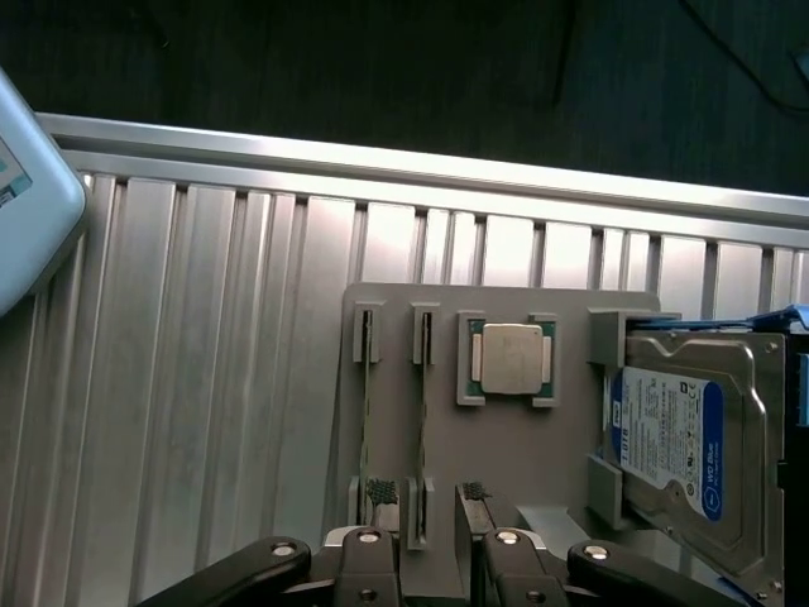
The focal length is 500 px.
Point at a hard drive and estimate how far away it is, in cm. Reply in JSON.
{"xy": [695, 429], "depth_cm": 22.2}
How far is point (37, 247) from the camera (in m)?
0.284
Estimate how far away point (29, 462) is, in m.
0.317
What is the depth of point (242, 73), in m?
1.202
